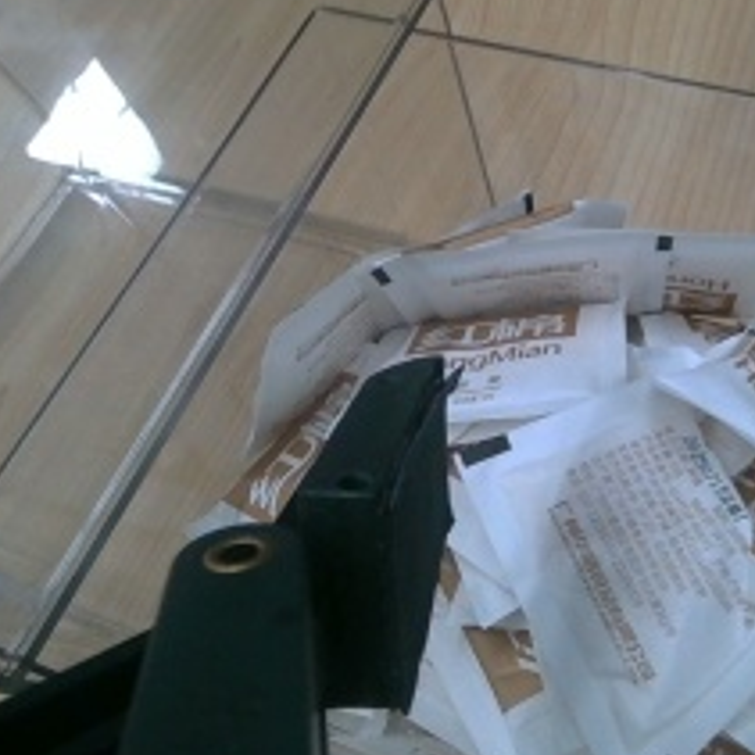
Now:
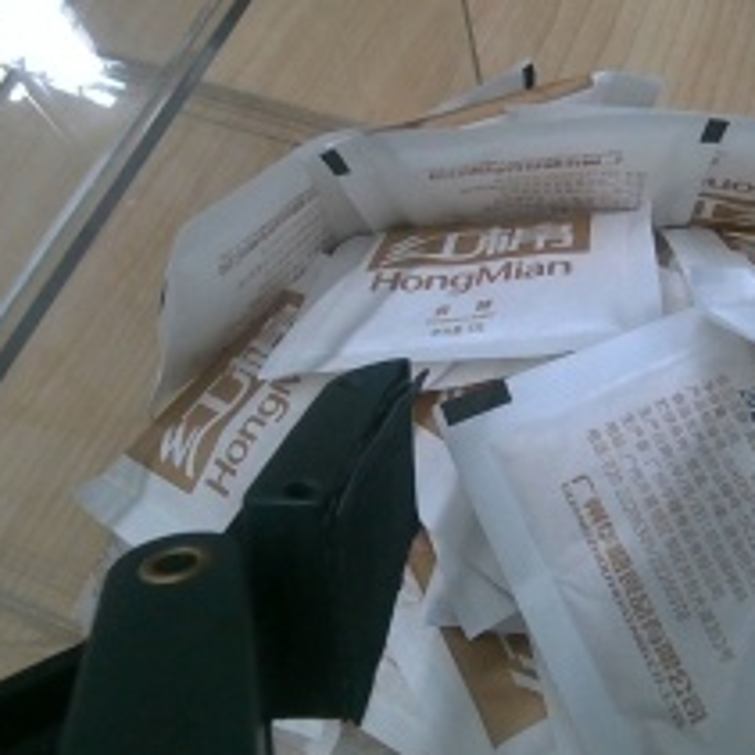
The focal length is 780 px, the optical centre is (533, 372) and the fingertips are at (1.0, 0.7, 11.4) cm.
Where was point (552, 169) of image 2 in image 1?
[546, 274]
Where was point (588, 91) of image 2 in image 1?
[568, 216]
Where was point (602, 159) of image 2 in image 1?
[583, 265]
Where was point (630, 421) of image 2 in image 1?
[598, 461]
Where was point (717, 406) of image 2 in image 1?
[665, 449]
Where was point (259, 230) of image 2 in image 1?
[325, 327]
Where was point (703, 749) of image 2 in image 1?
[652, 699]
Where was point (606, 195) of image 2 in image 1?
[590, 291]
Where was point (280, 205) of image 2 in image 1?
[340, 308]
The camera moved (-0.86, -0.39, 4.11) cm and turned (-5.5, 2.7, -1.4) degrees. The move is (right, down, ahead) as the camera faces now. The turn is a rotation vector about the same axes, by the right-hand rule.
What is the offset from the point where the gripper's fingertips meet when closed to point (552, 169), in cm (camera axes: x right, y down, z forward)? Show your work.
Match in image 1: (546, 274)
Lens distortion: small
Corrected for the turn = (546, 274) rotated by (5.5, -2.7, 1.4) degrees = (512, 197)
Shift in x = 512 − 552 = -40 px
Pixels from centre = 512 − 533 = -21 px
Depth = (focal length × move right − pixels from centre × move ahead) / shift = (780 × (-0.86) − (-21) × 4.11) / (-40) = (-670.8 − (-86.31)) / (-40) = -584.49 / (-40) = 14.6 cm
Right of the camera = (x − centre x) × depth / focal length = (552 − 533) × 14.6 / 780 = 0.4 cm
Down from the camera = (y − centre y) × depth / focal length = (169 − 372) × 14.6 / 780 = -3.8 cm
From the fingertips = (right, down, depth) − fingertips = (0.4, -3.8, 14.6) − (1.0, 0.7, 11.4) = (-0.6, -4.5, 3.2) cm
Would closing now pinch that exact spot? no
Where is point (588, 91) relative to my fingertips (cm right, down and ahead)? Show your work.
Match in image 1: (568, 216)
Lens distortion: small
Corrected for the turn = (568, 216) rotated by (5.5, -2.7, 1.4) degrees = (536, 137)
Shift in x = 536 − 588 = -52 px
Pixels from centre = 536 − 533 = 3 px
Depth = (focal length × move right − pixels from centre × move ahead) / shift = (780 × (-0.86) − 3 × 4.11) / (-52) = (-670.8 − 12.33) / (-52) = -683.13 / (-52) = 13.1 cm
Right of the camera = (x − centre x) × depth / focal length = (588 − 533) × 13.1 / 780 = 0.9 cm
Down from the camera = (y − centre y) × depth / focal length = (91 − 372) × 13.1 / 780 = -4.7 cm
From the fingertips = (right, down, depth) − fingertips = (0.9, -4.7, 13.1) − (1.0, 0.7, 11.4) = (-0.1, -5.4, 1.7) cm
Would closing now pinch that exact spot? no
